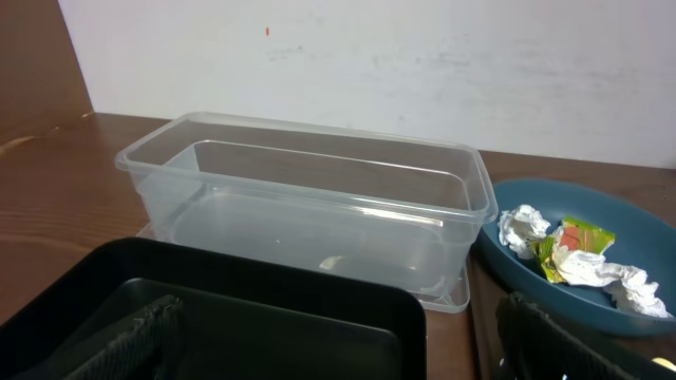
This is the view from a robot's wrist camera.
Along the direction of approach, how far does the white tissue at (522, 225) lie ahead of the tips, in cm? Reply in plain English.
Counting only the direction the gripper points, the white tissue at (522, 225) is ahead of the jaw tips by 23.7 centimeters.
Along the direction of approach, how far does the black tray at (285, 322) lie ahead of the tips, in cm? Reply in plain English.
Counting only the direction the gripper points, the black tray at (285, 322) is ahead of the jaw tips by 13.5 centimeters.
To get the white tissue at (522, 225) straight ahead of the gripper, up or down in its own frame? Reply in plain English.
In the end effector's frame, the vertical direction toward the white tissue at (522, 225) is down.
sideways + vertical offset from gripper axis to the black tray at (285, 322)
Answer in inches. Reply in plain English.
In the end effector's frame, pointing the fingers straight at the black tray at (285, 322) calls for a shift of 1.8 inches left and 5.9 inches down.
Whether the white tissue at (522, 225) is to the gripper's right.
yep
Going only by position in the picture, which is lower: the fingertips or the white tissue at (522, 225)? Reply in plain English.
The fingertips are lower in the picture.
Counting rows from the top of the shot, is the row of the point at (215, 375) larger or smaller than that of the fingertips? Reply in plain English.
The row number is larger for the point at (215, 375).
